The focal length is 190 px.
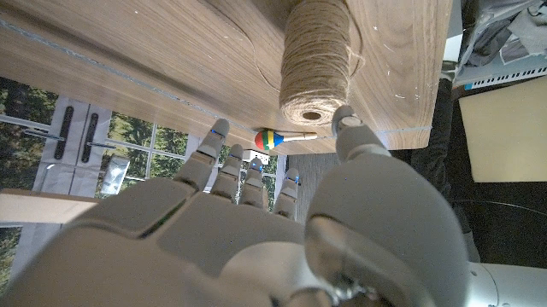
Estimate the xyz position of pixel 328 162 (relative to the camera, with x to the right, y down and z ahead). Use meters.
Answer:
(0.578, 0.024, 2.121)

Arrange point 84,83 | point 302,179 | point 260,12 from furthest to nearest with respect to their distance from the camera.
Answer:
1. point 302,179
2. point 84,83
3. point 260,12

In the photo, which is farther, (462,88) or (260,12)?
(462,88)

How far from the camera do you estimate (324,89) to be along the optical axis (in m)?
0.168

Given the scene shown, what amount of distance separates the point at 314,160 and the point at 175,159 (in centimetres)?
170.3

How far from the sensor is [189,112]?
0.514 m

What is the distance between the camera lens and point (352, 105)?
0.391m

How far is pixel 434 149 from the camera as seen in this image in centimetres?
114.2

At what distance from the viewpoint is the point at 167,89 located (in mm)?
390

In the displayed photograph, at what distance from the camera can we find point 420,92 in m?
0.326

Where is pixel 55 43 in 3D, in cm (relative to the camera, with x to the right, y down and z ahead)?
(-33.0, -16.1, 28.3)

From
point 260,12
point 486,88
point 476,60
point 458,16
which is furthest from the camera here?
point 486,88

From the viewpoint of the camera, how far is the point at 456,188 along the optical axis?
1.466 m

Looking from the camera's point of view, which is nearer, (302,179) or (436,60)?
(436,60)

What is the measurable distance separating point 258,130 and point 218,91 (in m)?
0.241

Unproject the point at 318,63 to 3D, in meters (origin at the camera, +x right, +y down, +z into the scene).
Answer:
(0.038, -0.081, 0.172)

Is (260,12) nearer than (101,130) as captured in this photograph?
Yes

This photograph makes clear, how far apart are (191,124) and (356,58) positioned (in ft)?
1.701

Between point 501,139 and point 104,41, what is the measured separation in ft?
6.990

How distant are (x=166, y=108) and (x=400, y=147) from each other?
0.738 metres

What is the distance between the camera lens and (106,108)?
1.755 ft

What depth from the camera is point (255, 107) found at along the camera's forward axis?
44.4 cm

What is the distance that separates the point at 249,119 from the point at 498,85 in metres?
1.850
